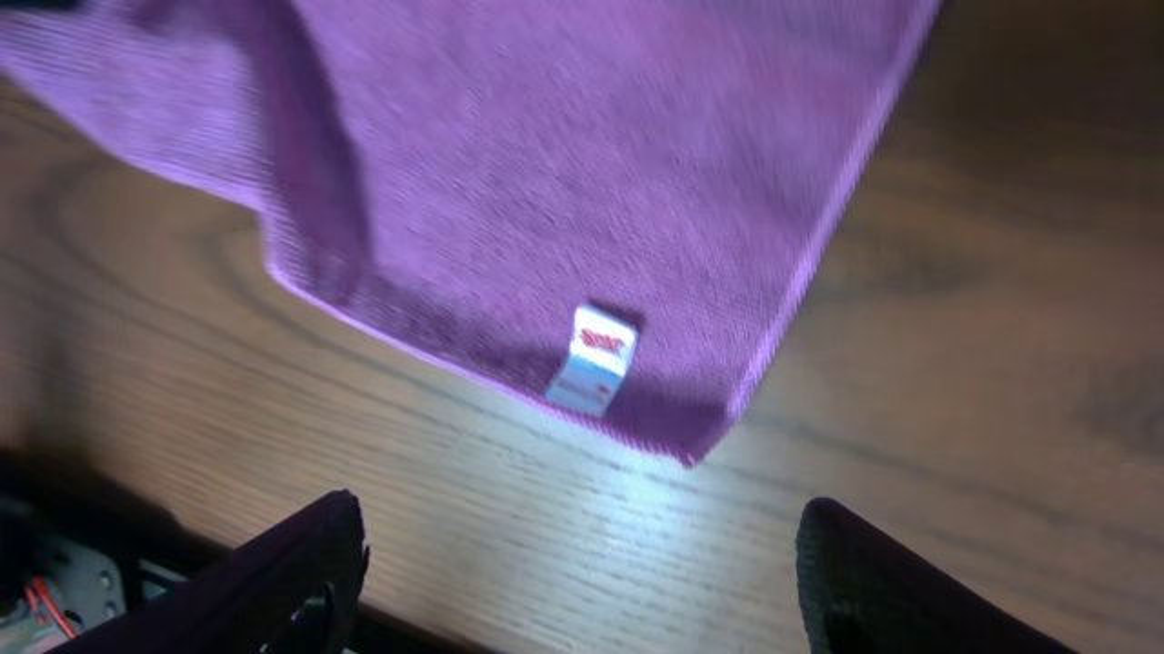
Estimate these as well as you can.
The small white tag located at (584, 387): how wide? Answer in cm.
I'd say 2.0 cm.
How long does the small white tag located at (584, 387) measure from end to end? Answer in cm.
3.6 cm end to end.
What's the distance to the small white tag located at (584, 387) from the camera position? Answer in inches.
I'd say 8.2 in.
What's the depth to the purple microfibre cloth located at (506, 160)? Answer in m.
Its depth is about 0.200 m.
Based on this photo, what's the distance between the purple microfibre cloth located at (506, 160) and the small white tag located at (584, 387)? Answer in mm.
Roughly 83 mm.
